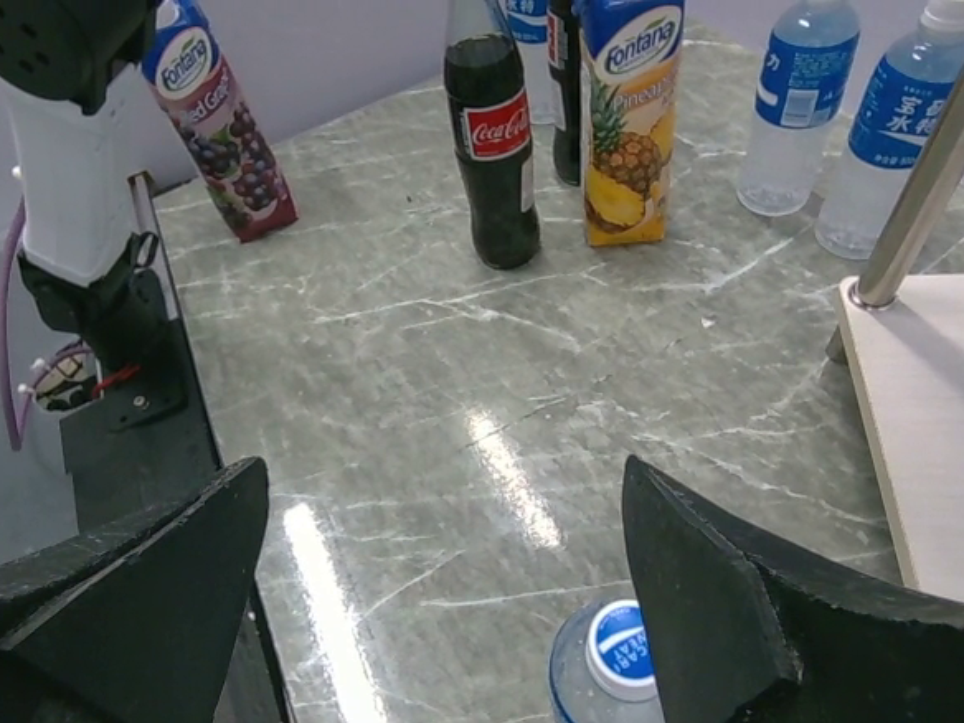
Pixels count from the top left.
(1) Should the TCP slide left or right to align with the juice carton at x=629, y=37?
Solution: right
(2) Depth reading at the juice carton at x=629, y=37 in cm? Digits only.
Solution: 44.9
(3) whats the distance gripper tips -> the Coca-Cola bottle at x=482, y=65
I need it in cm. Digits only.
Solution: 40.0
